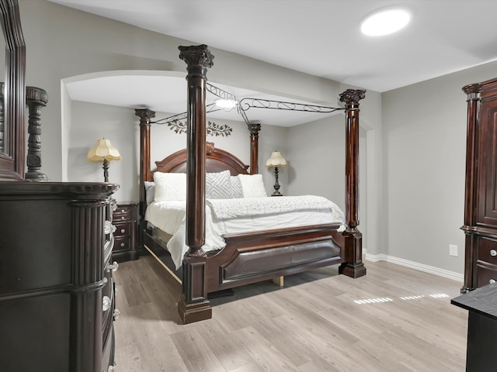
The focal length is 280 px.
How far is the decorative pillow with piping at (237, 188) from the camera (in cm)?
436.5
